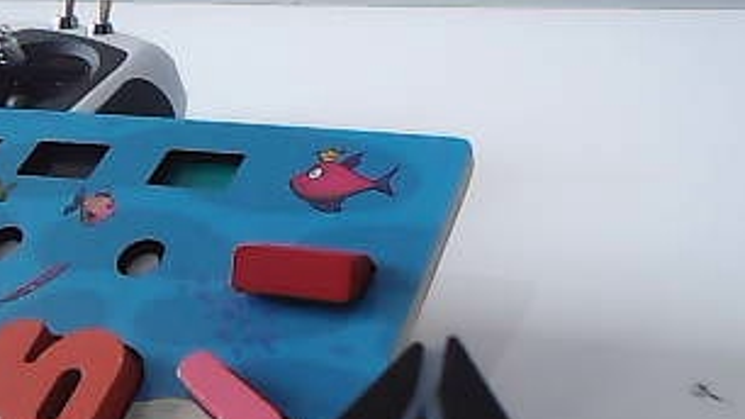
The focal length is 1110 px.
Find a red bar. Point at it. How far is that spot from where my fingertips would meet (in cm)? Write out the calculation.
Where the fingertips would meet: at (432, 376), depth ≈ 13.7 cm
Red bar: at (271, 269), depth ≈ 26.8 cm
Ahead = object depth − fingertip depth = 26.8 − 13.7 = 13.1 cm
Right of the fingertips ≈ -4.7 cm
Down from the fingertips ≈ -0.3 cm
Distance = √(ahead² + right² + down²) = √(13.1² + (-4.7)² + (-0.3)²) = 13.9 cm
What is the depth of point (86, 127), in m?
0.33
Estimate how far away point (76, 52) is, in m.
0.41
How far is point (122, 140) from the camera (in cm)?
32.6
